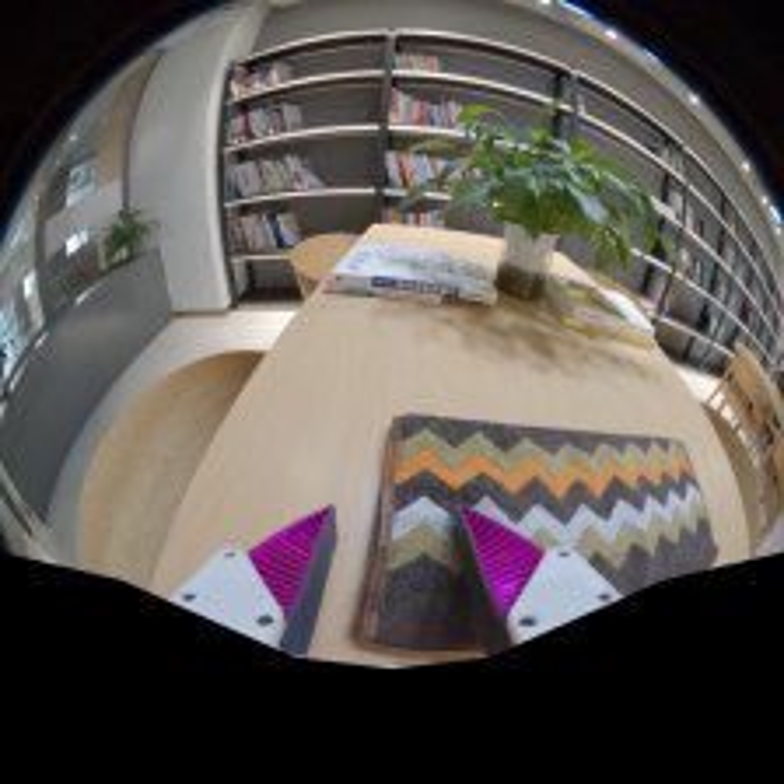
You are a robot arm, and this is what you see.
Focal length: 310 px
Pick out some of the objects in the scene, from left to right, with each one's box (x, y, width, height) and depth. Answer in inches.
stacked book: [228, 154, 94, 46]; 57.1 in
stacked book: [231, 210, 70, 46]; 69.1 in
wooden chair: [290, 234, 70, 64]; 30.5 in
stacked book: [326, 245, 171, 59]; 18.1 in
folded zigzag patterned cloth: [357, 416, 361, 235]; 7.1 in
stacked book: [382, 206, 62, 22]; 64.3 in
stacked book: [385, 150, 95, 39]; 56.8 in
potted green plant: [399, 98, 283, 203]; 10.7 in
stacked book: [546, 276, 108, 70]; 16.6 in

